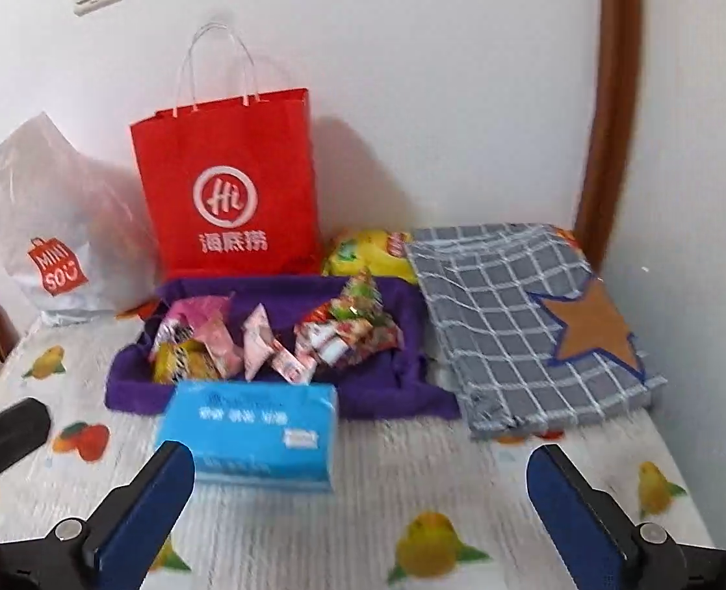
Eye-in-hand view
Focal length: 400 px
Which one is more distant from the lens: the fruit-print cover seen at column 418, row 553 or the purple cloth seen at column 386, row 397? the purple cloth
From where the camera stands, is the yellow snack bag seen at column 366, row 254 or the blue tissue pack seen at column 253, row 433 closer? the blue tissue pack
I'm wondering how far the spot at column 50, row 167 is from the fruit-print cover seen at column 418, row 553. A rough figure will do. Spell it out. five hundred eighty-nine millimetres
